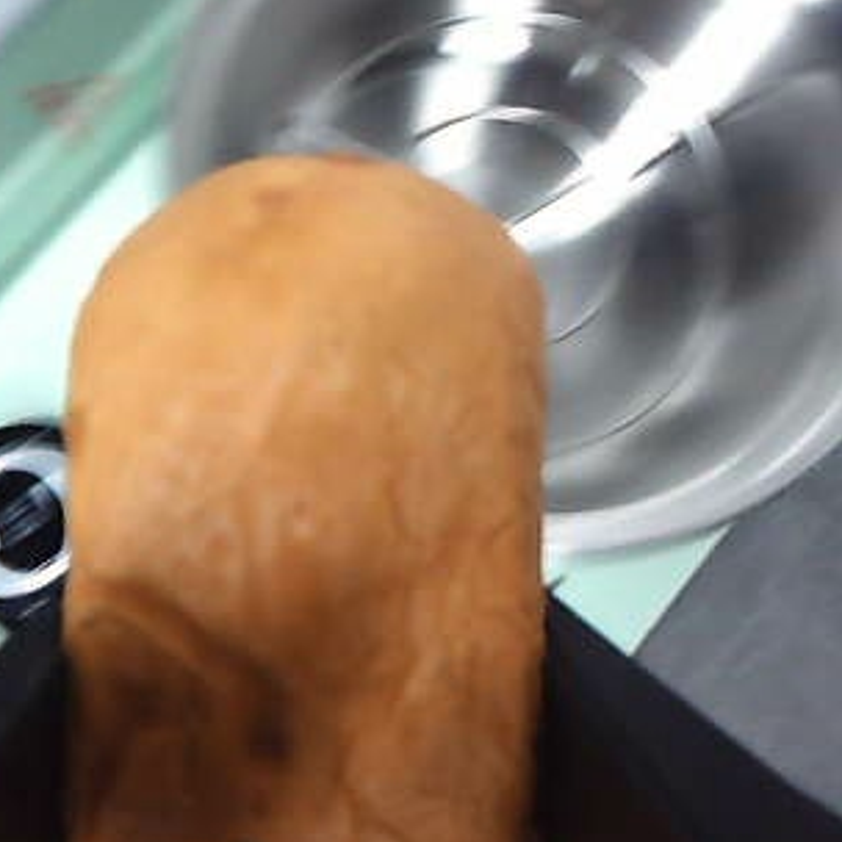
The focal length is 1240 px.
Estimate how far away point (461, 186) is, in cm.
30.4
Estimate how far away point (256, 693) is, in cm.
10.1
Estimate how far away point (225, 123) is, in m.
0.263
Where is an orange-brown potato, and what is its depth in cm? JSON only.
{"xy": [303, 571], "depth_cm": 10.2}
